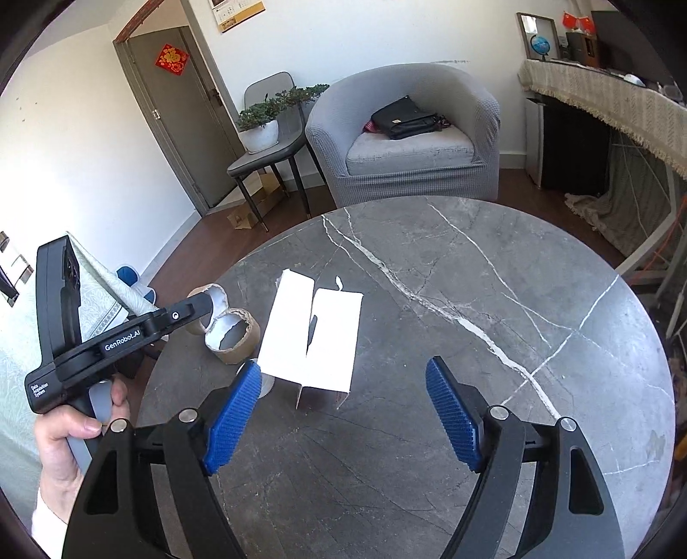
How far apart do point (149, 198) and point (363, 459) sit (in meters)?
2.28

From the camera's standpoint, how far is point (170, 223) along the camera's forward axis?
1.82 meters

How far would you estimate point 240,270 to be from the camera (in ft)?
0.98

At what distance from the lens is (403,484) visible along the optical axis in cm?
11.4

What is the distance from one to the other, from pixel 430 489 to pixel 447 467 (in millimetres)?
16

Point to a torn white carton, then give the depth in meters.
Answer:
[314,340], 0.151 meters

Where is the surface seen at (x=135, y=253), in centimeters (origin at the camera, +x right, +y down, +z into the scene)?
(-158.0, -27.7, 153.3)

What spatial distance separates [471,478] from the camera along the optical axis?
0.10 metres

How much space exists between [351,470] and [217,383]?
0.13m

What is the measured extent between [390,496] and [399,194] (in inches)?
38.44

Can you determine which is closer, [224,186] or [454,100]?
[454,100]

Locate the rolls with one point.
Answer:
[234,338]

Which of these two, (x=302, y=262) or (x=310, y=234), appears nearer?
(x=302, y=262)

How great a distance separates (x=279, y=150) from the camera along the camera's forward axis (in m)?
1.07

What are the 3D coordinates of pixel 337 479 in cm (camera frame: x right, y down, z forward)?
(-0.3, 11.1, 12.6)

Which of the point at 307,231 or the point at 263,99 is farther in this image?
the point at 263,99

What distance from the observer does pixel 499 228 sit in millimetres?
221

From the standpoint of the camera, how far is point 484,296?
0.589 ft

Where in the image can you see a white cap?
[267, 384]

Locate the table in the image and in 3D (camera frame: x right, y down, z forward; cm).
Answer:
[515, 301], at (13.0, 0.8, 16.7)

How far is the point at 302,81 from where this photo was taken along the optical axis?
1128 mm
